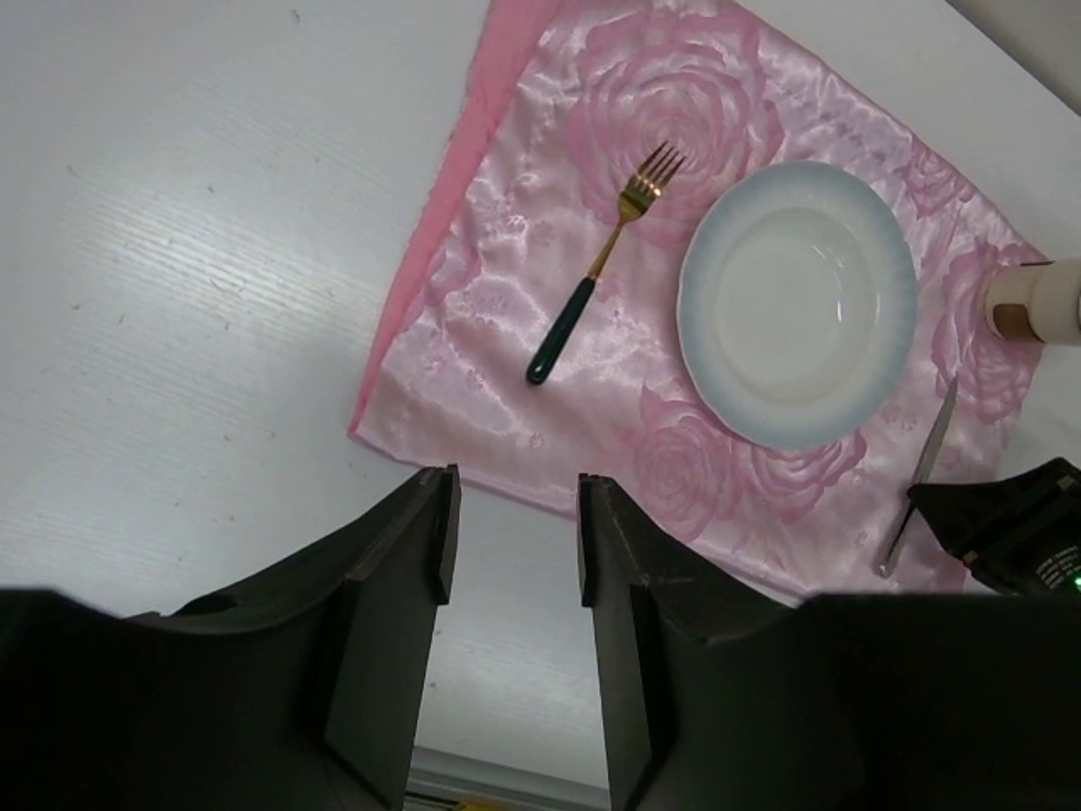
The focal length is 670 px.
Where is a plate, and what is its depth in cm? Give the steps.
Location: (798, 279)
Endpoints: (797, 163), (797, 448)
Apparent size = 448 - 163 = 285 px
Actual size ~ 20.6 cm
Distance from the camera = focal length * actual size / apparent size = 670 * 20.6 / 285 = 48.4 cm
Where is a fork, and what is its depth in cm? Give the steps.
Location: (662, 164)
Endpoints: (525, 378), (670, 148)
Apparent size = sqrt((670 - 525)**2 + (378 - 148)**2) = 272 px
Actual size ~ 19.2 cm
Distance from the camera = focal length * actual size / apparent size = 670 * 19.2 / 272 = 47.3 cm
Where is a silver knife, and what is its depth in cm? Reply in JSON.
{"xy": [936, 438], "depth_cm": 57.7}
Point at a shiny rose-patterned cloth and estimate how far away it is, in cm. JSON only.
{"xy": [580, 85], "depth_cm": 44.3}
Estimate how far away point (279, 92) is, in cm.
39.6
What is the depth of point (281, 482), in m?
0.423
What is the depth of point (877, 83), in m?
0.519
